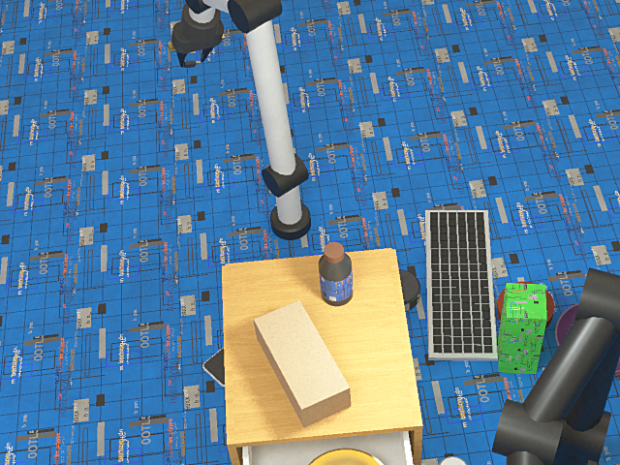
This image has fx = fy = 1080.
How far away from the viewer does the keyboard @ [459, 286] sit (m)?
About 2.13m
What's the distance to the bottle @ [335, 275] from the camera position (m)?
About 1.62m
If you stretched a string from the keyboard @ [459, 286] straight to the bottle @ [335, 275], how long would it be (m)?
About 0.57m
